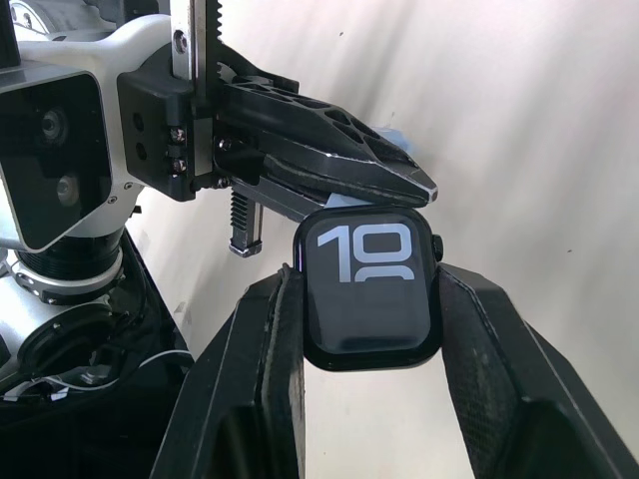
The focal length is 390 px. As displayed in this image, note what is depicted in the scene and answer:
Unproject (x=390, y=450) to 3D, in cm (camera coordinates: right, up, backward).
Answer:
(3.2, -9.5, -17.6)

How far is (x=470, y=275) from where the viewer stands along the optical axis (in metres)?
0.088

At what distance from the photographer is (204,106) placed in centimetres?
12.1

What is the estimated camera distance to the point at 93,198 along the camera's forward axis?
12.6 centimetres

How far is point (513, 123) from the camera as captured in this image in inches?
6.52

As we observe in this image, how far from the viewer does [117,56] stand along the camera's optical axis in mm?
124

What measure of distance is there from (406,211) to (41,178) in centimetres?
9.7

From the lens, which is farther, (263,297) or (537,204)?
(537,204)

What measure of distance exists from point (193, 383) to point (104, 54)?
112 mm

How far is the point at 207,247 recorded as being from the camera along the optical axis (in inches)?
14.38

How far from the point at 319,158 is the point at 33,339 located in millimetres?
254

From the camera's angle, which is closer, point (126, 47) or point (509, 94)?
point (126, 47)

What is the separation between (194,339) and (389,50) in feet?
0.901

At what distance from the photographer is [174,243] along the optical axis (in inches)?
16.74

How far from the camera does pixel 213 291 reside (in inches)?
13.31

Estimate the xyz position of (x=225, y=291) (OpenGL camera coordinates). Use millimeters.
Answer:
(-76, -43, -320)

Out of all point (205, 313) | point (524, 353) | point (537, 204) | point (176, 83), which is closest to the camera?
point (524, 353)

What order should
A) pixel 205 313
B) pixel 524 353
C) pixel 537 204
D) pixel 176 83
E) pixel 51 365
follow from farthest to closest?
pixel 205 313
pixel 51 365
pixel 537 204
pixel 176 83
pixel 524 353

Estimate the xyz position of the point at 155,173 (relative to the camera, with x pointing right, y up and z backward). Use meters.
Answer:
(-0.055, 0.022, -0.132)

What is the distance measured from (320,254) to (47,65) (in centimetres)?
9.4

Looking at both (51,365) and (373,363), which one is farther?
(51,365)

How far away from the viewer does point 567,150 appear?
14.8cm

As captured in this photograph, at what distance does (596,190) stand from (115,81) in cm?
16.6
